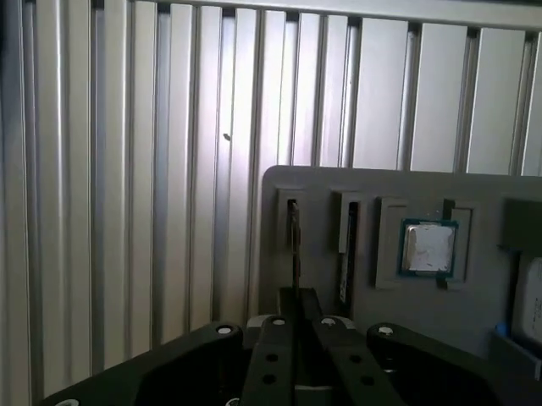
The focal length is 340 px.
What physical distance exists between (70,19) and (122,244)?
14.2cm

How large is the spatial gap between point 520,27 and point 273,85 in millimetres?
166

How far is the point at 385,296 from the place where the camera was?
22.2cm

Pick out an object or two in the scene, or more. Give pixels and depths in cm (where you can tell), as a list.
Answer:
- ram (294, 245)
- square processor chip (429, 247): 20.8 cm
- grey parts tray (474, 194): 21.7 cm

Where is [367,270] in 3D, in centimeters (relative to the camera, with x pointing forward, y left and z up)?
(21.8, -6.3, -4.1)

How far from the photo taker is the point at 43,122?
20.7 cm

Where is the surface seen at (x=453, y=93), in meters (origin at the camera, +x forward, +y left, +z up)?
(0.218, -0.120, 0.075)

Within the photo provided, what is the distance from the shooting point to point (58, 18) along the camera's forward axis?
20.1 cm

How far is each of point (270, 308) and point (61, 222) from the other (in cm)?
14.7

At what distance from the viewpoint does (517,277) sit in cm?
22.5

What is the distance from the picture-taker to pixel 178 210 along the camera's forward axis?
0.715 feet

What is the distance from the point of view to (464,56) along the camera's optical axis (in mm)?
217

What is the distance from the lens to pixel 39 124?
20.7 cm

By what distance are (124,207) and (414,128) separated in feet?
0.644

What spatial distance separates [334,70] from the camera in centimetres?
21.4
